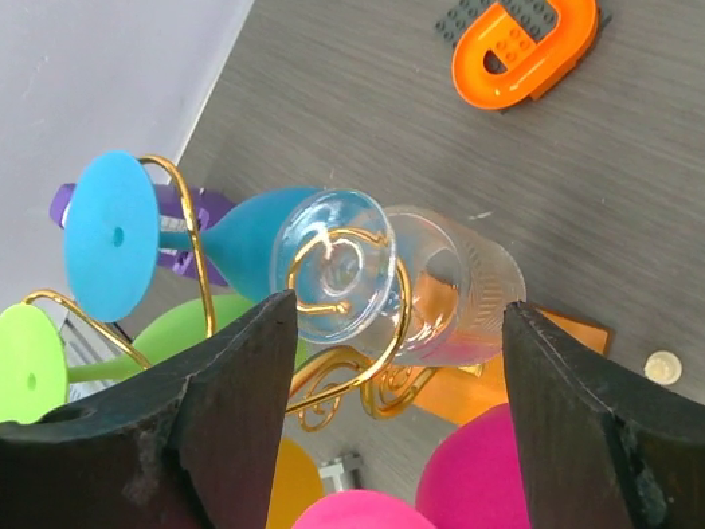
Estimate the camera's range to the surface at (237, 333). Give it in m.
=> 0.115 m
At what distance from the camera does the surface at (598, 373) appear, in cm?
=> 8.9 cm
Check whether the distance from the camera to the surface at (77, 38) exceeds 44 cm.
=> yes
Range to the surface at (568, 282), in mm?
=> 489 mm
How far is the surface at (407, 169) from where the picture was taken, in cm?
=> 59.4 cm
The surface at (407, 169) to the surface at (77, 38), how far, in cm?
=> 43.4 cm
